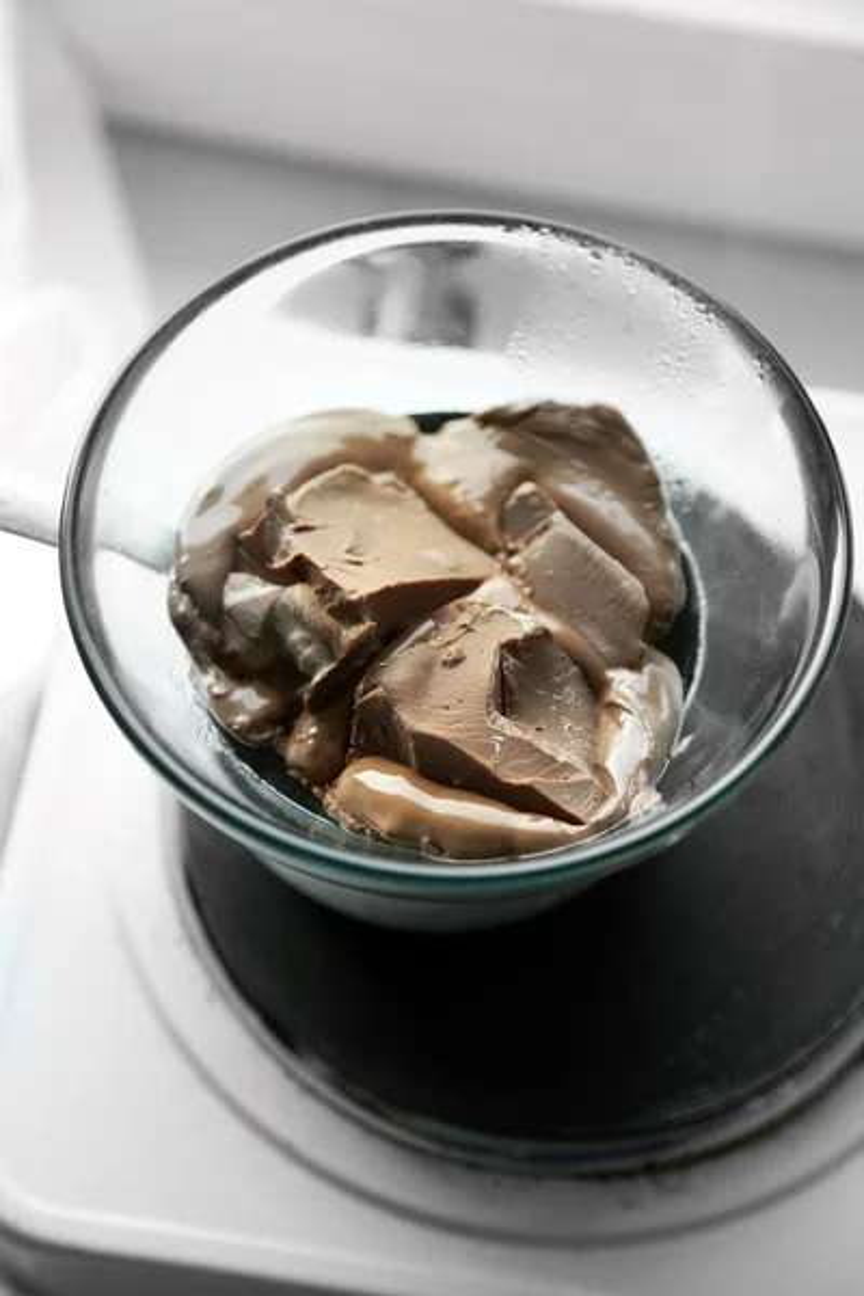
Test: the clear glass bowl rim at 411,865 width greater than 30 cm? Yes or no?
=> no
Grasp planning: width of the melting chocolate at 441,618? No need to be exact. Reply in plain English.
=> Looks like 13 cm.
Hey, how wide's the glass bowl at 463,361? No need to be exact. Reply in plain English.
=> Looks like 18 cm.
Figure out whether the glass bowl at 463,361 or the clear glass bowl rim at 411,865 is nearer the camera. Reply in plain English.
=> The clear glass bowl rim is nearer the lens.
